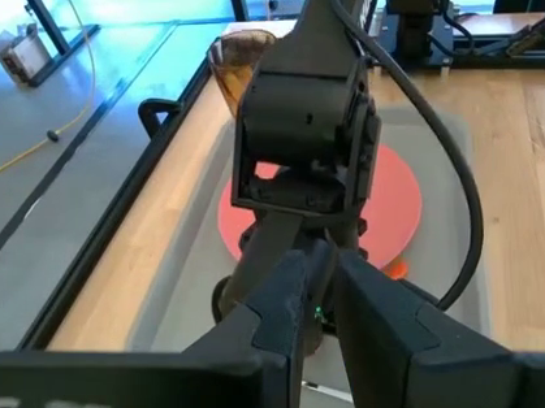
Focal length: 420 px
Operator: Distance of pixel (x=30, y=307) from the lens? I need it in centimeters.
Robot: Approximately 158.0 cm.
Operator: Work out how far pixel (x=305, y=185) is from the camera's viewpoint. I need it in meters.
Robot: Approximately 0.254 m.
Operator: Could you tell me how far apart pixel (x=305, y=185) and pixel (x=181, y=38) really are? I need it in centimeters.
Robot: Approximately 301.6 cm.
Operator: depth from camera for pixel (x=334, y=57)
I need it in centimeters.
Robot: Approximately 24.1 cm.
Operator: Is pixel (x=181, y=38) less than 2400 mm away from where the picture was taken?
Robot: No.
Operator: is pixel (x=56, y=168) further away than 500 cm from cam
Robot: No.
